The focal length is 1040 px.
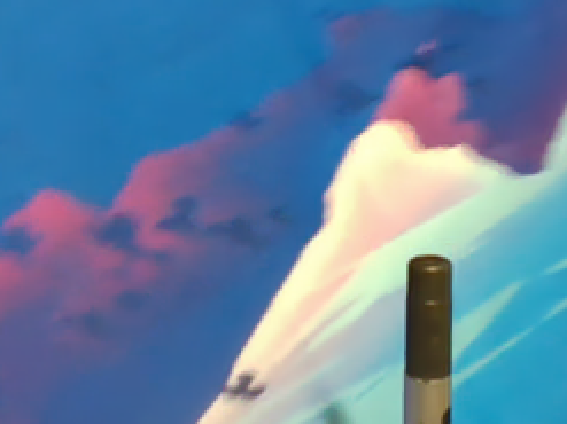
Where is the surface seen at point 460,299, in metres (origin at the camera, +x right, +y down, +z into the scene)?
(0.066, 0.033, 0.389)

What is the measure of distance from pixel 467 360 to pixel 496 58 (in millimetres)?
119

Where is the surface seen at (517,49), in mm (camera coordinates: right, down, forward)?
(92, -64, 413)

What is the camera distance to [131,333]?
35.4 cm

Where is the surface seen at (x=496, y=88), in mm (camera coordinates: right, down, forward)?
(83, -48, 408)

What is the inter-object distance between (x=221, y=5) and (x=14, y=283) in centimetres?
12.6

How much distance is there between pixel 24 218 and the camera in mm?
352

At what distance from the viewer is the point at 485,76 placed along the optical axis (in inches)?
16.05

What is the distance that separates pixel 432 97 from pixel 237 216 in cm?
9.1

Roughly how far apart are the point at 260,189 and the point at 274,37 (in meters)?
0.058

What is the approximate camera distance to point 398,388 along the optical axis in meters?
0.375

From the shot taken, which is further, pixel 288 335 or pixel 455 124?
pixel 455 124

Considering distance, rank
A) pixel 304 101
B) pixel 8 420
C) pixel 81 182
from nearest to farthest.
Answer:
pixel 8 420, pixel 81 182, pixel 304 101

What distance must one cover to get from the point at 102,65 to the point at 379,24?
107mm

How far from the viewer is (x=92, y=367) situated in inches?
13.72

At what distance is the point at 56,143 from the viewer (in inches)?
14.18

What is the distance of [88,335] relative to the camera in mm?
350

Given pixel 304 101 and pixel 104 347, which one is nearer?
pixel 104 347

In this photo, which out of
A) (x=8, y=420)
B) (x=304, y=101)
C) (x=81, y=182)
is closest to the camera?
(x=8, y=420)

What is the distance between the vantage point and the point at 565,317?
0.399 m

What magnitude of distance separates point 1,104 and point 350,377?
0.156 m

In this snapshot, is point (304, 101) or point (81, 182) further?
point (304, 101)

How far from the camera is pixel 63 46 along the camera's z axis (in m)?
0.367
